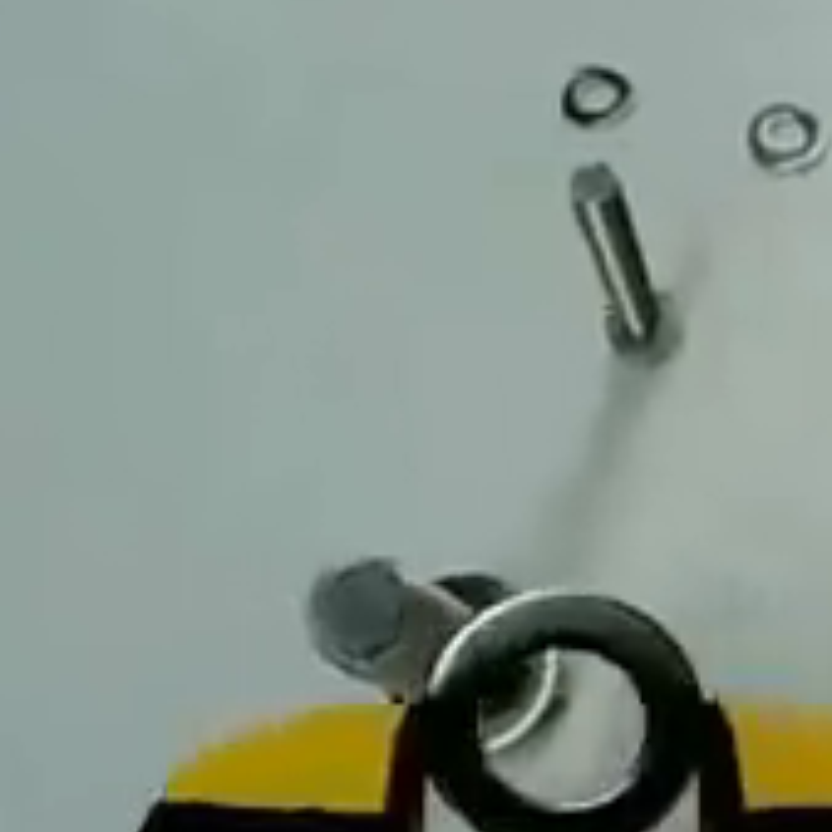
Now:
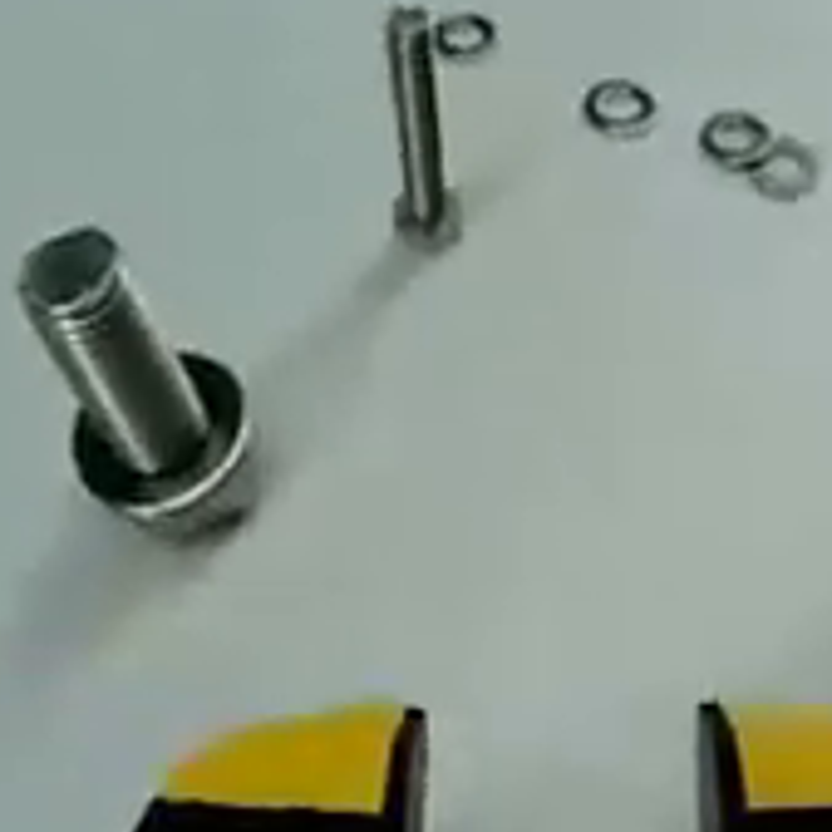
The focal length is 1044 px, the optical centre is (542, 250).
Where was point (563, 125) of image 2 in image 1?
[735, 173]
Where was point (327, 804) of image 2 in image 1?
on the gripper
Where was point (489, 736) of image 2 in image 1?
out of view
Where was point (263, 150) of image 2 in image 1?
[433, 292]
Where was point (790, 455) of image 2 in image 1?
out of view
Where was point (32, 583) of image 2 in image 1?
out of view
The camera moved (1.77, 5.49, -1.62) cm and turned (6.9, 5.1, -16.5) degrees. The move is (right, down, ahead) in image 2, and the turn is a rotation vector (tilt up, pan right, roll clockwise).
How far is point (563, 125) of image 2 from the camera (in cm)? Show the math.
In image 1: (735, 173)
Lens distortion: small
With the camera's turn undone = (735, 173) rotated by (-6.9, -5.1, 16.5) degrees = (637, 342)
Parallax in y = 342 − 125 = 217 px
Pixels from centre = 342 − 250 = 92 px
Depth = (focal length × move down − pixels from centre × move ahead) ÷ parallax = (1044 × 5.49 − 92 × (-1.62)) ÷ 217 = (5731.56 − (-149.04)) ÷ 217 = 5880.6 ÷ 217 = 27.1 cm
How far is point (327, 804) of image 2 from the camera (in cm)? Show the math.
In image 1: it moves with the camera, so can't triangulate
Depth by eye ≈ 8.7 cm
